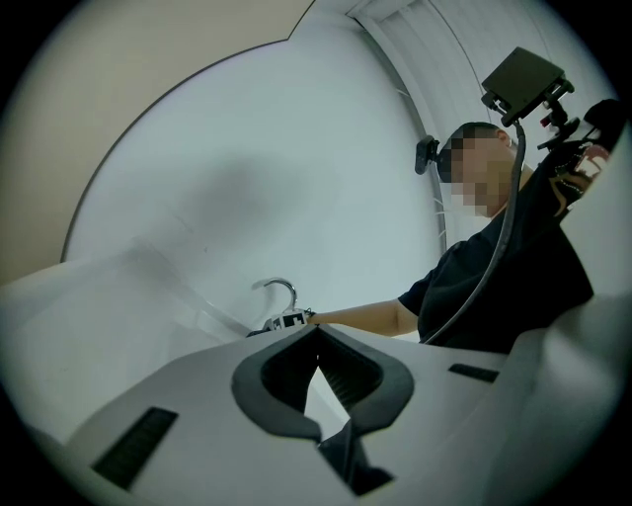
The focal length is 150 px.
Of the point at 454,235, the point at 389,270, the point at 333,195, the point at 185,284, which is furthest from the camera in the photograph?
the point at 454,235

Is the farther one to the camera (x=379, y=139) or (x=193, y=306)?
(x=379, y=139)

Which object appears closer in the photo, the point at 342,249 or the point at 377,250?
the point at 342,249

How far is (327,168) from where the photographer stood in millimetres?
575

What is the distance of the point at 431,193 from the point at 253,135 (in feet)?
5.639

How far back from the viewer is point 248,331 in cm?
49.2

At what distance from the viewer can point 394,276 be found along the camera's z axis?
3.347ft

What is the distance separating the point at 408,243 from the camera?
1081 mm

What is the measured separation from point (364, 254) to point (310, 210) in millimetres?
398

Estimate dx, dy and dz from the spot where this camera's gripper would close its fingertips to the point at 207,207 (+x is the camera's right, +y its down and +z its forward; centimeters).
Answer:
(-33.2, -18.8, 27.0)

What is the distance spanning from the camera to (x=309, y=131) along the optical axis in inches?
19.82

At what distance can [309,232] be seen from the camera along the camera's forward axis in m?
0.580

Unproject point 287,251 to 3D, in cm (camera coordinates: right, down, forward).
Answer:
(-10.4, -0.1, 54.4)

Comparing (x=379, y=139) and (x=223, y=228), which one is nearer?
(x=223, y=228)

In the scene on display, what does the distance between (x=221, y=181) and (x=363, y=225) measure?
0.651 metres

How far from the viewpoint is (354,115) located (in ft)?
1.995

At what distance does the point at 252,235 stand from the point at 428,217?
1620 mm

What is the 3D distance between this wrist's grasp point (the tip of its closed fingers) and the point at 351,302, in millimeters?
735

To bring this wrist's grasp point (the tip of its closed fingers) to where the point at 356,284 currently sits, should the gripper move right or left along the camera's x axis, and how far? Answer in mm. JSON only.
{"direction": "right", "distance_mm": 216}

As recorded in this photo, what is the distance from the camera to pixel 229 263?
44.1 centimetres

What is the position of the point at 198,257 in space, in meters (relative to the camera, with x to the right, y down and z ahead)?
(-0.357, 0.017, 0.387)

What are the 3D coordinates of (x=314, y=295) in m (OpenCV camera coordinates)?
(-0.006, 0.194, 0.638)

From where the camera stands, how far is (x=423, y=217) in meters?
1.214

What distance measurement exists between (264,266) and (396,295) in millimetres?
1059

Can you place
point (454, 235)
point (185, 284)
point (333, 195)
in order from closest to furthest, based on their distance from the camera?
point (185, 284) < point (333, 195) < point (454, 235)

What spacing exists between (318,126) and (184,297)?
80.5 centimetres

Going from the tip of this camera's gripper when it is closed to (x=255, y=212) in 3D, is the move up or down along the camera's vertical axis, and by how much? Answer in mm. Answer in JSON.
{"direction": "up", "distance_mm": 182}
